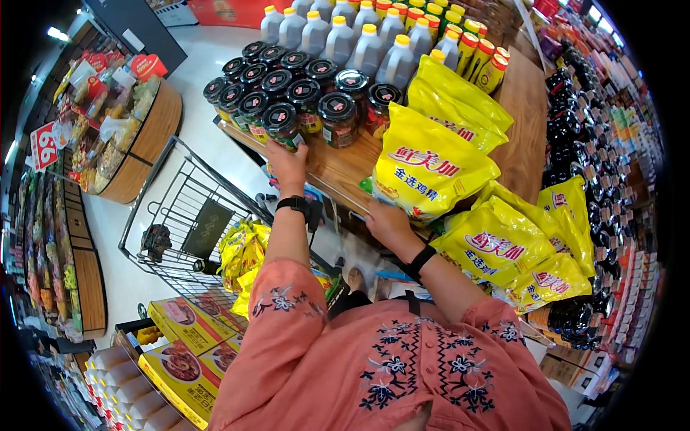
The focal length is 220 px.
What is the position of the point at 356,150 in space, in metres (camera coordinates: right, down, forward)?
(0.068, -0.176, 0.604)

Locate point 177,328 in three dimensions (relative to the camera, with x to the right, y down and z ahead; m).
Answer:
(-0.803, 0.595, 0.823)

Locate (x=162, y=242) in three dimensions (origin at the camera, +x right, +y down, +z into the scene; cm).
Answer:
(-65.7, 11.2, 66.8)

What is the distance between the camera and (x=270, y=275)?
338mm

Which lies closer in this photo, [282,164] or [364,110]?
[282,164]

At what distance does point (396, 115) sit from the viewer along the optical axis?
32.1 cm

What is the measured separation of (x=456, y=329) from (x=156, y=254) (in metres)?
0.931

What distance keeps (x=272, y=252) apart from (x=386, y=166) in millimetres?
279

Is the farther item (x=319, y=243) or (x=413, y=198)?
(x=319, y=243)

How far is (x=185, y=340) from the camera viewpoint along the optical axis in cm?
79.0

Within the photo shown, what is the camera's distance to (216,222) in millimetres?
856

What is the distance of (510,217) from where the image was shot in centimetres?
27.3

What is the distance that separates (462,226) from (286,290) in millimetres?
320

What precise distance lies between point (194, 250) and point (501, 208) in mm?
1033

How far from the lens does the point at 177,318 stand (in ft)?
2.957

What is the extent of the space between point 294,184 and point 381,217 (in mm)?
198

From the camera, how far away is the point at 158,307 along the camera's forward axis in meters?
0.820

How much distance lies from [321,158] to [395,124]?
0.938 feet

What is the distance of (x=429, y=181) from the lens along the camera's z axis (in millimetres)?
401

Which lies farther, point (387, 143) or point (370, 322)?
point (387, 143)

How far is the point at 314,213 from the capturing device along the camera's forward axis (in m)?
0.490

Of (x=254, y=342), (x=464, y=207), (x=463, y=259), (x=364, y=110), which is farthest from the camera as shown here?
(x=364, y=110)

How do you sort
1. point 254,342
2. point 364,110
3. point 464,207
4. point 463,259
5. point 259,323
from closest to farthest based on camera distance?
point 254,342 → point 259,323 → point 463,259 → point 464,207 → point 364,110
